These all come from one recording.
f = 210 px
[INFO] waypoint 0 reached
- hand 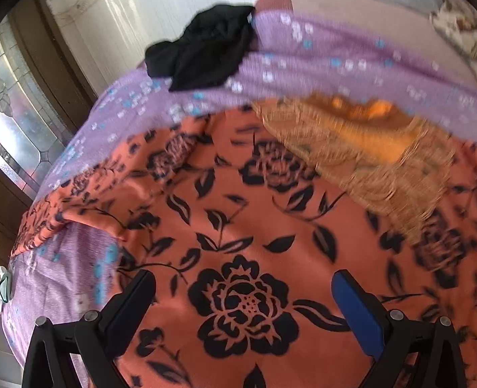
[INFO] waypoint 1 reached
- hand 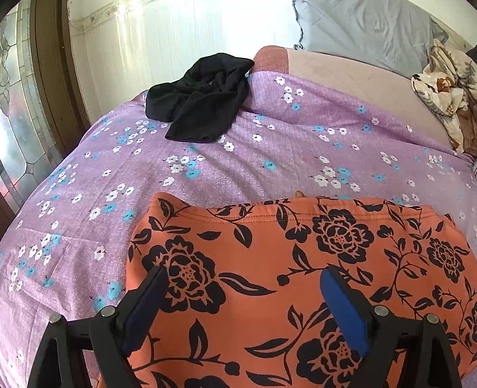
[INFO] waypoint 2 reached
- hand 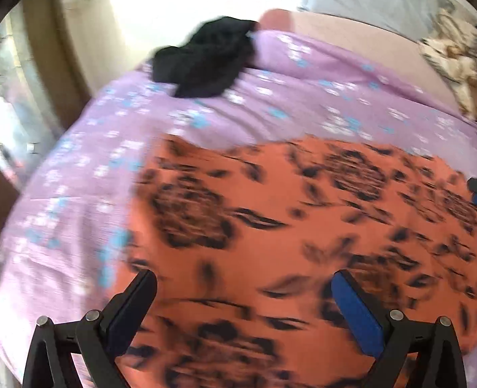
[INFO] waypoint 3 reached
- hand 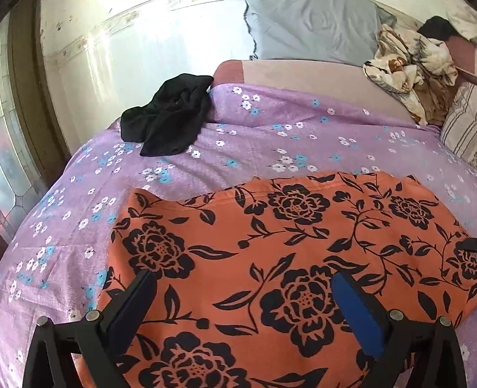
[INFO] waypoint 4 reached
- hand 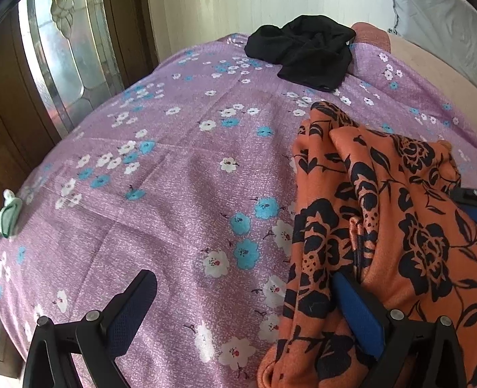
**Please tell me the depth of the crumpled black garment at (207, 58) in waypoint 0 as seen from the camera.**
About 36.2 centimeters

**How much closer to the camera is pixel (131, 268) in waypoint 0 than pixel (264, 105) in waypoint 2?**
18.9 centimeters

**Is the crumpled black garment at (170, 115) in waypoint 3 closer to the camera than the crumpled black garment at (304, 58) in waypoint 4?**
Nope

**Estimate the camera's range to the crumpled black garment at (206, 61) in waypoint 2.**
About 39.3 centimeters

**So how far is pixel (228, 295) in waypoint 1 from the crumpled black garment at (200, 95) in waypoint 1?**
About 43.1 centimeters

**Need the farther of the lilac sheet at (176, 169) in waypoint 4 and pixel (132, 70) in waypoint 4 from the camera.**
Pixel (132, 70) in waypoint 4

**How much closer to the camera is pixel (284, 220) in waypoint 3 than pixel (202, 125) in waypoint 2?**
8.1 centimeters

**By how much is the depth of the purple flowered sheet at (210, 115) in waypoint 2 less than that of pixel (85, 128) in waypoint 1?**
47.8 centimeters

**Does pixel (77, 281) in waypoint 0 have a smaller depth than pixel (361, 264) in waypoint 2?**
Nope

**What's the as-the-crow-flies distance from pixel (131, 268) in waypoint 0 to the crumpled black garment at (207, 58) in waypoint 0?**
About 40.8 centimeters

